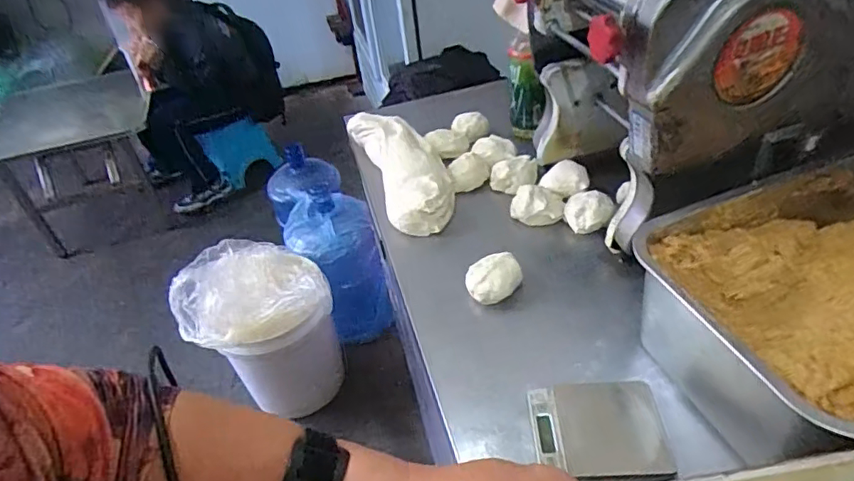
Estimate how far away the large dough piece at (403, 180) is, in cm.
93.6
